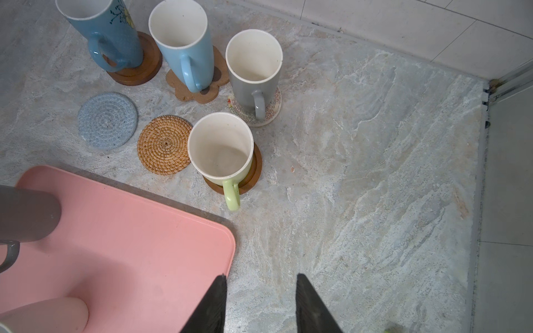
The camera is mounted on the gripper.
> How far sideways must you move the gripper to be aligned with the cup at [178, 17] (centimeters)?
left: 11.5 cm
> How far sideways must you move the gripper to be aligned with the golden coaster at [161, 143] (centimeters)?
left: 17.0 cm
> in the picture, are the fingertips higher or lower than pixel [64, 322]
higher
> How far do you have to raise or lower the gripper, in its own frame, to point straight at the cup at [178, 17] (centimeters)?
up: 16.4 cm
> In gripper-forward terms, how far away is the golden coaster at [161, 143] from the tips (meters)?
0.274 m
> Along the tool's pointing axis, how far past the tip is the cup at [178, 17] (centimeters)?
29.6 cm
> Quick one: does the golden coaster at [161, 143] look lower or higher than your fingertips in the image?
higher
